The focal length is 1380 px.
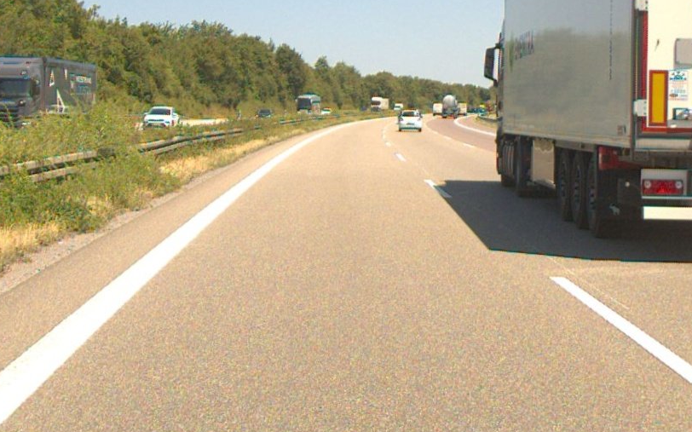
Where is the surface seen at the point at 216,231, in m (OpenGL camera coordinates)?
(-1.60, -0.18, -17.12)

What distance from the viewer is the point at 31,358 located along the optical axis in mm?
8428

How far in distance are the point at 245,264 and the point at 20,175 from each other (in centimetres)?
494

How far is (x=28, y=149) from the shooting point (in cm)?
1915

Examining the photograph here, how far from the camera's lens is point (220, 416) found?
690cm

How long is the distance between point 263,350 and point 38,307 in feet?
8.47

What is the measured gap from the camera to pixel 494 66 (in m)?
29.0

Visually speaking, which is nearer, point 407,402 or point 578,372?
point 407,402

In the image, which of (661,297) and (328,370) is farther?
(661,297)

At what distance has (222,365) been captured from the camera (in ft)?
27.3

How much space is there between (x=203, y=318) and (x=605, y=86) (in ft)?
25.3

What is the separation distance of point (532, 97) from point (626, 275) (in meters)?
10.5

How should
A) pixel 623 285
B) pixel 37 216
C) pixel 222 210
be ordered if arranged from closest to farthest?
pixel 623 285
pixel 37 216
pixel 222 210

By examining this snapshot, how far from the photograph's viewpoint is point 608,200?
16.5 meters

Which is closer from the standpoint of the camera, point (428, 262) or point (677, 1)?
point (677, 1)

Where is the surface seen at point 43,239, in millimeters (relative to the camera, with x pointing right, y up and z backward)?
(-3374, -252, -15443)

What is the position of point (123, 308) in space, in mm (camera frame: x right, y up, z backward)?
(-1692, -660, -10541)

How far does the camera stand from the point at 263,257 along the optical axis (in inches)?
559

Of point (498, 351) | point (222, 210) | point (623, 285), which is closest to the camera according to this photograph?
point (498, 351)

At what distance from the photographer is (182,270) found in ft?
42.8

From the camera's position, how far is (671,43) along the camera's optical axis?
12.8m

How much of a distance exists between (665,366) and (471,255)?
6.23 metres

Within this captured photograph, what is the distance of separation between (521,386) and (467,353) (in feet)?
3.77
